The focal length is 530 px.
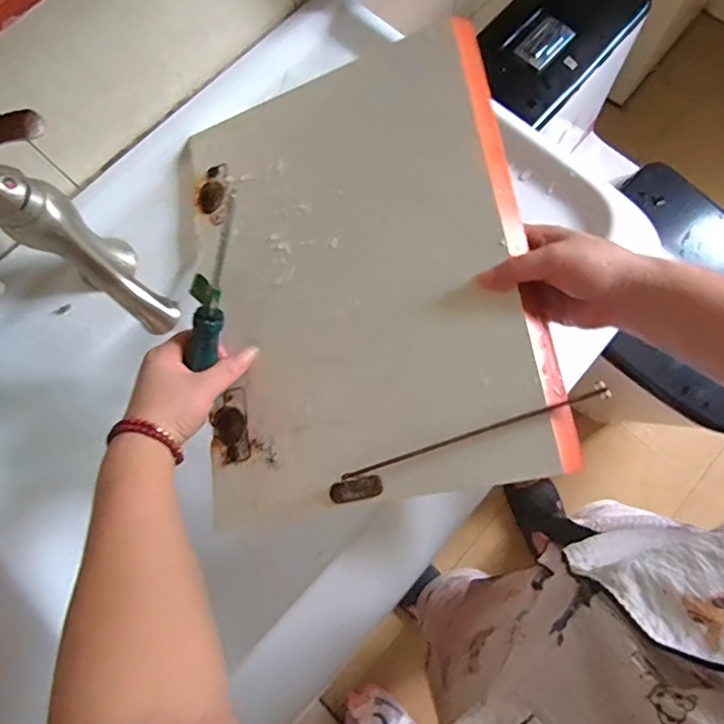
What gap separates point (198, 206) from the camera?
0.52m

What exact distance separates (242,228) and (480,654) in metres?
0.40

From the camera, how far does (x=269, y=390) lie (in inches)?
18.01

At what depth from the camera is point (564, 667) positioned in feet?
0.83

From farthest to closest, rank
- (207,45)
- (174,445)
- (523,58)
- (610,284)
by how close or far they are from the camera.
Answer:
(523,58) → (207,45) → (174,445) → (610,284)

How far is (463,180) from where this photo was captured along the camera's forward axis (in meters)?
0.41

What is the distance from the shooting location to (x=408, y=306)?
0.42 meters

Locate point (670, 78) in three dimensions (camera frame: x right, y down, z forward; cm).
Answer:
(86.4, -79.4, 141.7)

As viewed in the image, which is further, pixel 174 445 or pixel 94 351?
pixel 94 351

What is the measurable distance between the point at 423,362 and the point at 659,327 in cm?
16.6

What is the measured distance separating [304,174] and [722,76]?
1502 millimetres

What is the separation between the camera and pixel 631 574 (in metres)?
0.26

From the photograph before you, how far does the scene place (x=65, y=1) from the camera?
15.94 inches

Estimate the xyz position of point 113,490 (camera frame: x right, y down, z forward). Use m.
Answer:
(-0.161, 0.082, 0.358)

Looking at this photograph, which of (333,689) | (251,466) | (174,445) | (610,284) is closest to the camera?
(610,284)

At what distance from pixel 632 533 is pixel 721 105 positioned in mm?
1572

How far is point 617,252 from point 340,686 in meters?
1.16

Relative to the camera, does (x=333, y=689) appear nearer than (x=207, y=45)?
No

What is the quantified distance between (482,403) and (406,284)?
111 mm

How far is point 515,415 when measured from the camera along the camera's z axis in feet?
1.21

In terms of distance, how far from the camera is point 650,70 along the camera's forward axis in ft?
4.66

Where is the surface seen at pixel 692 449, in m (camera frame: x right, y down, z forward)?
(0.777, 0.203, 1.251)

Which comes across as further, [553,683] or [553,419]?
[553,419]
